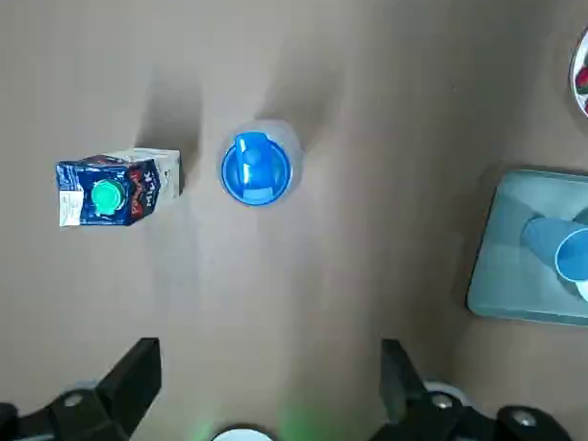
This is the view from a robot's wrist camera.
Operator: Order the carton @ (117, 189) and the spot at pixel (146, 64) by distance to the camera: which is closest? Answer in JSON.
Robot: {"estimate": "carton @ (117, 189)"}
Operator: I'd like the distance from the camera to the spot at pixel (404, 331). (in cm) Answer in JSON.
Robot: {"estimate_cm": 65.6}
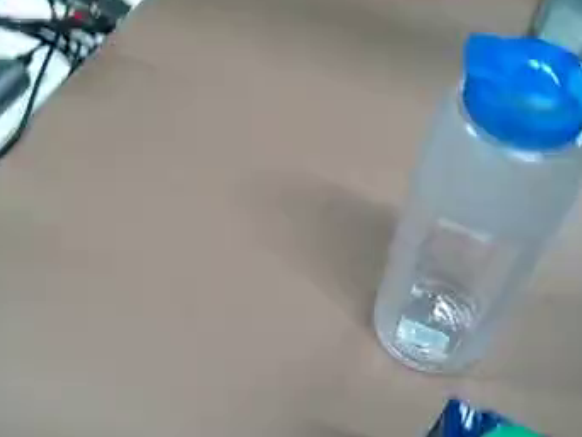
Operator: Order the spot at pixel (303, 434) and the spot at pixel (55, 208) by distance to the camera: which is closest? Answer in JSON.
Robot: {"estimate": "spot at pixel (303, 434)"}
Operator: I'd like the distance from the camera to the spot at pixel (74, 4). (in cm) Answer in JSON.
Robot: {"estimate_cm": 74.0}
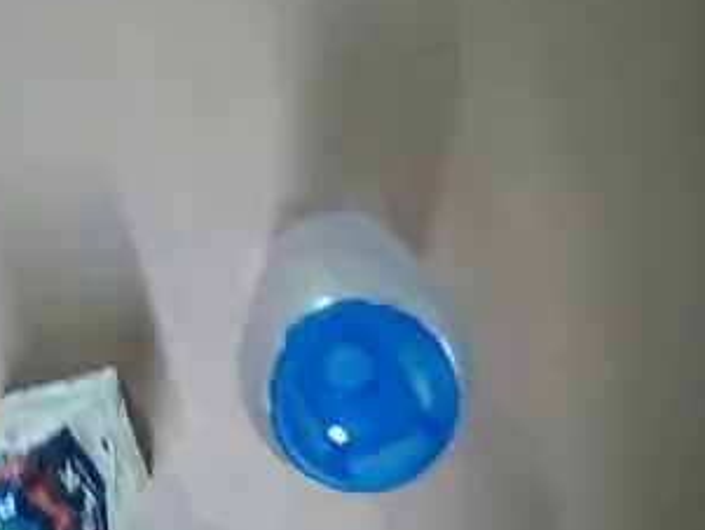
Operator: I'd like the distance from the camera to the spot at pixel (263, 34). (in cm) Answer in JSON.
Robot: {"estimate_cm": 51.2}
